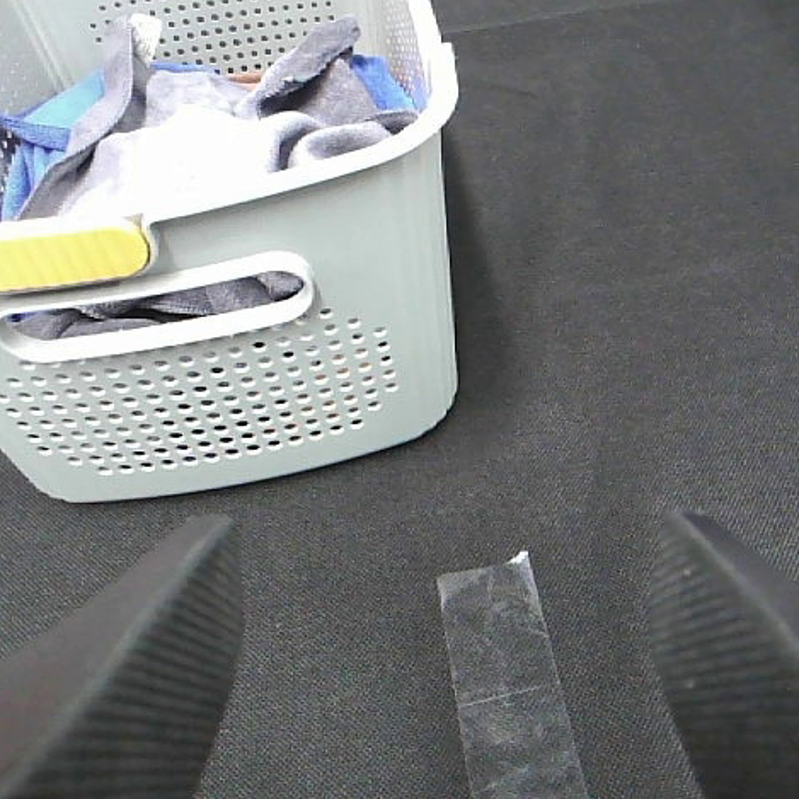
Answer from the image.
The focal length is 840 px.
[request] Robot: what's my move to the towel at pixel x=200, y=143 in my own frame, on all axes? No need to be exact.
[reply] left: 119 mm, up: 19 mm, forward: 340 mm
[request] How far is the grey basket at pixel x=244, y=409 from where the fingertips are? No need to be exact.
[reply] 272 mm
